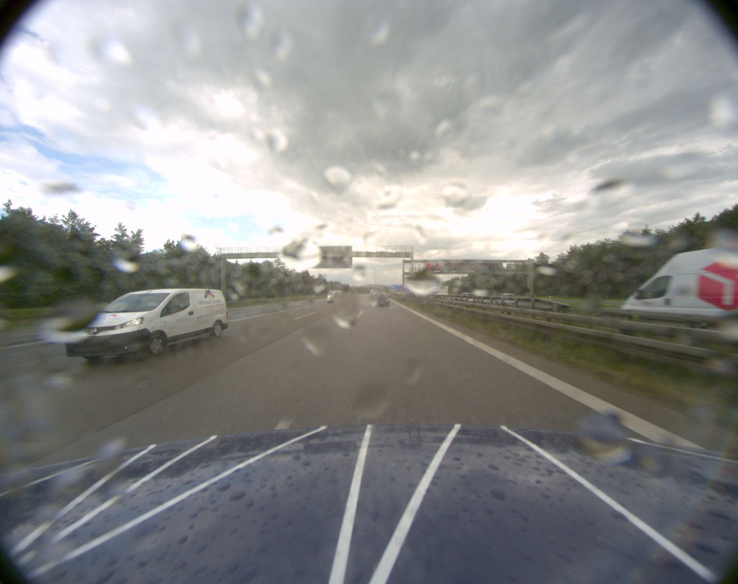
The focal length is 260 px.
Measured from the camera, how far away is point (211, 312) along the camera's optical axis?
9.16m

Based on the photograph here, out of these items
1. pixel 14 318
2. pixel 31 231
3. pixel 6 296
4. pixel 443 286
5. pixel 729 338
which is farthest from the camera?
pixel 443 286

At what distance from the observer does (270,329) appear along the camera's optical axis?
40.2 feet

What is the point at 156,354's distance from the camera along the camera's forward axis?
6.73 metres

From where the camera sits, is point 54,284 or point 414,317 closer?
point 414,317

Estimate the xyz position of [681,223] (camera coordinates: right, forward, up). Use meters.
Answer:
(47.08, 38.95, 10.29)

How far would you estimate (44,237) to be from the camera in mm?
23473

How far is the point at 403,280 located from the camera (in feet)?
181

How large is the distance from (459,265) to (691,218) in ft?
116

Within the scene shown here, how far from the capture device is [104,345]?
6.15 meters

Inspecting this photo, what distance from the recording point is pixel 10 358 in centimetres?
769

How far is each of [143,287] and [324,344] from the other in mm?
34874

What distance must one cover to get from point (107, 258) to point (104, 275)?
75.6 inches

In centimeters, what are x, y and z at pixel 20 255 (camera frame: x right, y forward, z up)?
(-3218, 2420, 336)

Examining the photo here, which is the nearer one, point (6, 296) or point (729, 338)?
point (729, 338)

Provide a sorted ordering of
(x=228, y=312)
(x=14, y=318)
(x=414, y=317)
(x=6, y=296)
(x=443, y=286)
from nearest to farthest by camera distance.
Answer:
(x=228, y=312) < (x=414, y=317) < (x=14, y=318) < (x=6, y=296) < (x=443, y=286)

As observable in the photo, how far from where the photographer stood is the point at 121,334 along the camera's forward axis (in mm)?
6293

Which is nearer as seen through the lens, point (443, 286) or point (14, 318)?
point (14, 318)

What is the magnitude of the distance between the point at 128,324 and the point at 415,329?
9068 millimetres

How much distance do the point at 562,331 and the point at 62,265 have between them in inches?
1658

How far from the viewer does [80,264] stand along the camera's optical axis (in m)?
27.2

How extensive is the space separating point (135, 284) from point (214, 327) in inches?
1208

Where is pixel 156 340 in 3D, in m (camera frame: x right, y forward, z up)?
(-5.56, 6.83, -1.26)
